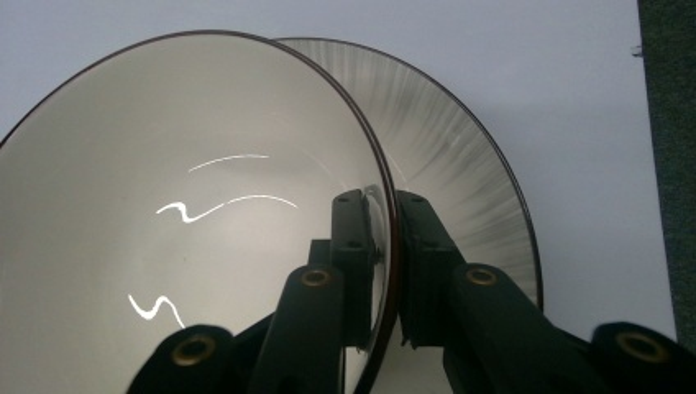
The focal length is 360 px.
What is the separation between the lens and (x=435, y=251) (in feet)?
0.23

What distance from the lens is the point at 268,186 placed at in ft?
0.47

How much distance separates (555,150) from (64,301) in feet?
0.64

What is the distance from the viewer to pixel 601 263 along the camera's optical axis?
129 mm

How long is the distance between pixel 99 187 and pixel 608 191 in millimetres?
192

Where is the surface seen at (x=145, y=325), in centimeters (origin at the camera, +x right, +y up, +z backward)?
(-8.4, -5.4, -14.8)

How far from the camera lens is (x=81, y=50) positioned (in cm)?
21.6

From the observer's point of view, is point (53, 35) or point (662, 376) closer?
point (662, 376)

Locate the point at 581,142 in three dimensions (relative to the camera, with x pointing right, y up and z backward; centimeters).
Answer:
(9.5, 2.2, -14.3)

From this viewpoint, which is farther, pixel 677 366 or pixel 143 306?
pixel 143 306

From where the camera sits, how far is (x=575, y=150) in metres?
0.14

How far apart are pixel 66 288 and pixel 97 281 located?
1.2cm

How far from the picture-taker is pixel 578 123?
146mm

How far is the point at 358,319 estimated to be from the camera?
72 millimetres

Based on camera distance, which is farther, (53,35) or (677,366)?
(53,35)

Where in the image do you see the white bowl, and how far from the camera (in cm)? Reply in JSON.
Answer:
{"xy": [189, 214], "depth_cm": 15.2}

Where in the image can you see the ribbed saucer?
[467, 164]

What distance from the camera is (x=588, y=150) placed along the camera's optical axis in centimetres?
14.2

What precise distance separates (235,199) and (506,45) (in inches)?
5.48
